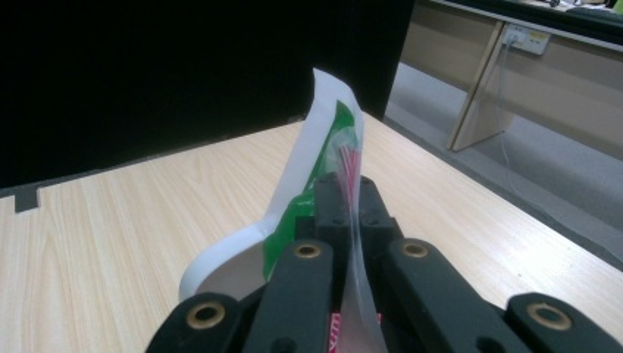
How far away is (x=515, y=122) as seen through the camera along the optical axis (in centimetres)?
223.3

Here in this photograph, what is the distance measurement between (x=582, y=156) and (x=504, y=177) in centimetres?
68.9

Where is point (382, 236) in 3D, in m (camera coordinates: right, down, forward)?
(0.018, 0.015, 0.080)

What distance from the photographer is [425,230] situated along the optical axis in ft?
1.307

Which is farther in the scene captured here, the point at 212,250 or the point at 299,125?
the point at 299,125

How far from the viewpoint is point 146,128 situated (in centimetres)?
69.2

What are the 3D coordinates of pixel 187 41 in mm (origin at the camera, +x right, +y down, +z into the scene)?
(-255, -276, 655)

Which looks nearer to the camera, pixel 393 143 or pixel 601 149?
pixel 393 143

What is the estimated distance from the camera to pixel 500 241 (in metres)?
0.395

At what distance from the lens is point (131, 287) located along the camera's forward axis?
0.991ft

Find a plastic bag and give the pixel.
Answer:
[323,161]

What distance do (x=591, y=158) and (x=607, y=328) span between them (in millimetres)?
2226

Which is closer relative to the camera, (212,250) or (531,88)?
(212,250)

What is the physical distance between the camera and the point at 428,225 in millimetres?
405

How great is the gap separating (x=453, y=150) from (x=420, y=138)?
0.705 feet

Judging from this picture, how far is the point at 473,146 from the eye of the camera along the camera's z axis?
1.953 metres

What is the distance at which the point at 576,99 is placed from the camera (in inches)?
52.71

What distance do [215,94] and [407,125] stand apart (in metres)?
1.635
